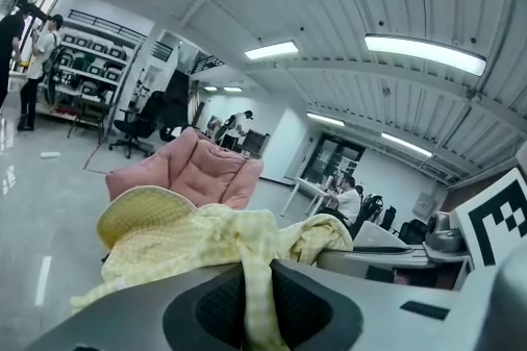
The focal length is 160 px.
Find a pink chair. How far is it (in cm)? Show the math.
Location: (189, 170)
Endpoints: (136, 163), (260, 171)
Size in the image = √((260 - 136)² + (171 - 163)²) = 124 px
Actual size ≈ 73.8 cm
Distance from the camera = focal length · actual size / size in the image = 160 · 73.8 / 124 = 95.2 cm
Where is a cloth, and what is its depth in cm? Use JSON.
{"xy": [254, 302], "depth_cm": 8.3}
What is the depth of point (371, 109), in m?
2.958
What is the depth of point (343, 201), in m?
2.255
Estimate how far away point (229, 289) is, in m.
0.074
